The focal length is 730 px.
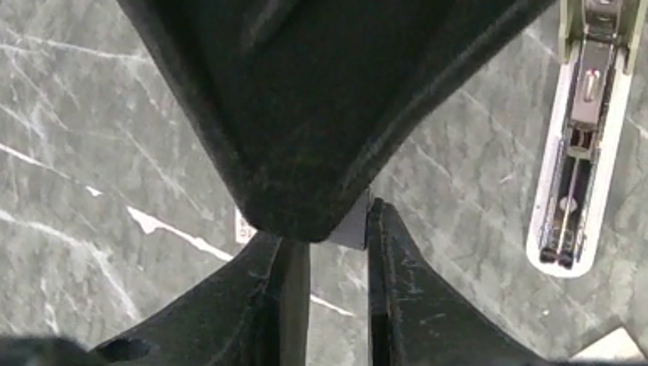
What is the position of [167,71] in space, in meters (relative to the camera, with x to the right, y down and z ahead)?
(-0.018, -0.013, 0.085)

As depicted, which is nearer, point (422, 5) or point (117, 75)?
point (422, 5)

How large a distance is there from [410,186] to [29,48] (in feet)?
0.787

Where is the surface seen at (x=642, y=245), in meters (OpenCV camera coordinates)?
(0.140, 0.027, 0.313)

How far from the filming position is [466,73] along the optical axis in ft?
0.283

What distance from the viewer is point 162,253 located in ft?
1.349

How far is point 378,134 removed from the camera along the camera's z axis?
3.70 inches

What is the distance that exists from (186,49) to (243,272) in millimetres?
35

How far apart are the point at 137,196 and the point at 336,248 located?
120mm

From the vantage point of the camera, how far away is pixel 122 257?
16.61 inches

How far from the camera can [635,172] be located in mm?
310

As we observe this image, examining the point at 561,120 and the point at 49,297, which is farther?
the point at 49,297

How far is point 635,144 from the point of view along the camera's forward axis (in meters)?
0.308

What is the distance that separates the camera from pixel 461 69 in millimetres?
85

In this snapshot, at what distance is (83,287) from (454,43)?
39.2 centimetres

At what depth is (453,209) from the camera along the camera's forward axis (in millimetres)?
344

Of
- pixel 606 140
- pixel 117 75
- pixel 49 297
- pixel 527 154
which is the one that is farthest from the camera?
pixel 49 297

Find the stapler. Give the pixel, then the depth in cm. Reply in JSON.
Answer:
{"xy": [583, 142], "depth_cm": 29.6}
